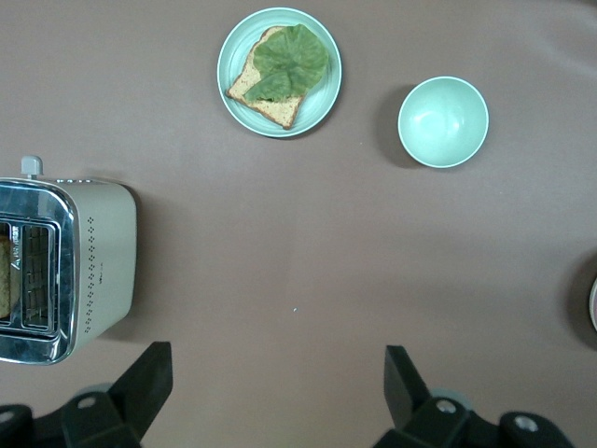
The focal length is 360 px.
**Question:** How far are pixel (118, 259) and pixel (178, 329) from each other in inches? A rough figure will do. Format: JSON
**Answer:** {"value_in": 7}

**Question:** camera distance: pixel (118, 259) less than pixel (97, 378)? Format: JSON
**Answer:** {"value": true}

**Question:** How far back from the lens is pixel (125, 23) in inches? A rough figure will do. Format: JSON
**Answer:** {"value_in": 23}

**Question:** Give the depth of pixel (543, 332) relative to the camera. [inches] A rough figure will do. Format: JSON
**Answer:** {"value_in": 25}

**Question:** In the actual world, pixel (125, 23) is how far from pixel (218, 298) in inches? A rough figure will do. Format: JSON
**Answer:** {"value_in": 19}

